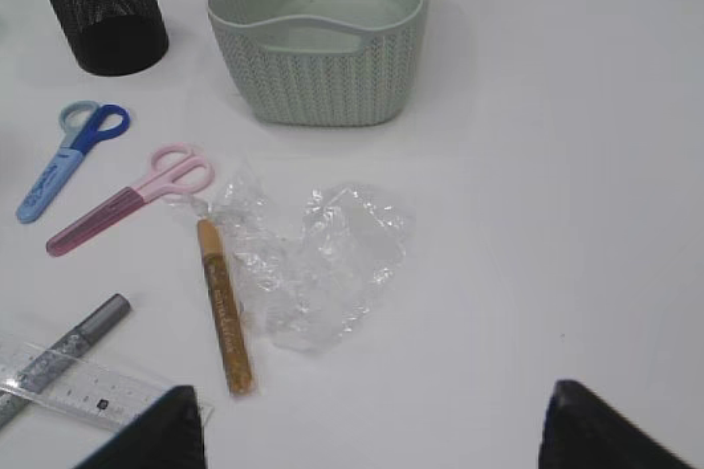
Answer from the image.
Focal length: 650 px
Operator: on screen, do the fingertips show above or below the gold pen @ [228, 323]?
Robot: Below
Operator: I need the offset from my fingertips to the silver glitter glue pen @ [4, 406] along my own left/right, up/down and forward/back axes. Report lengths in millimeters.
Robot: Left 195 mm, down 143 mm, forward 198 mm
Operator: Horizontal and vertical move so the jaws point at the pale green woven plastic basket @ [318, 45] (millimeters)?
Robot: Left 27 mm, up 28 mm
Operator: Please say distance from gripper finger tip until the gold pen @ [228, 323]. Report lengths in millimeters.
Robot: 273 mm
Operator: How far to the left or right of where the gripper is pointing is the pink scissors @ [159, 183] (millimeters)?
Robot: Left 142 mm
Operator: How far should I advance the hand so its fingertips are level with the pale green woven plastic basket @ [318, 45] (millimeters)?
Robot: 352 mm
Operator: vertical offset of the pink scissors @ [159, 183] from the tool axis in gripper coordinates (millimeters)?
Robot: Down 64 mm
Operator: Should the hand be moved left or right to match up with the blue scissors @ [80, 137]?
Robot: Left
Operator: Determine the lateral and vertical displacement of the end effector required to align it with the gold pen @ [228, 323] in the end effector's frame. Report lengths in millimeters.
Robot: Left 79 mm, down 115 mm
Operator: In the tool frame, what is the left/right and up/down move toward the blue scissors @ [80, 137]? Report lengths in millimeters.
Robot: Left 209 mm, down 42 mm
